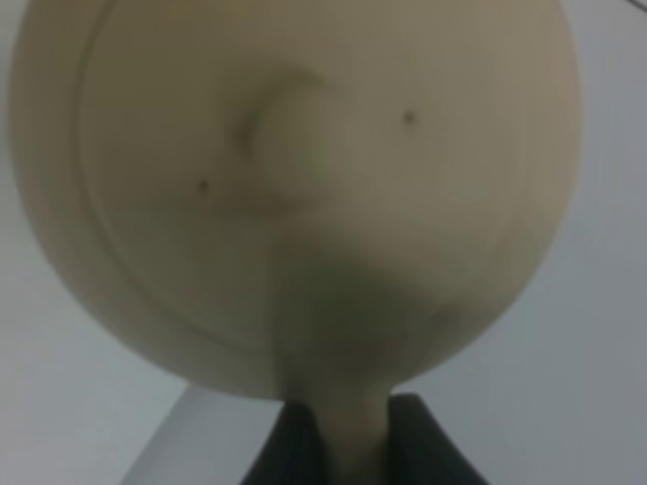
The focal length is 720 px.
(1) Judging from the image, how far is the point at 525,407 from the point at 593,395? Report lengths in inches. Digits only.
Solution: 1.4
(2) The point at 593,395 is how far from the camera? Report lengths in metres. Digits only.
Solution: 0.366
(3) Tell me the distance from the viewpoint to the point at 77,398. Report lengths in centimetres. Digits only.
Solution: 34.4
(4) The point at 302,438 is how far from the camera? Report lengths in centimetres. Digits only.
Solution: 9.9
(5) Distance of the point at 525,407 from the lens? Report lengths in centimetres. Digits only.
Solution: 37.9
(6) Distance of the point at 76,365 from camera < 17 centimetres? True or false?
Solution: false
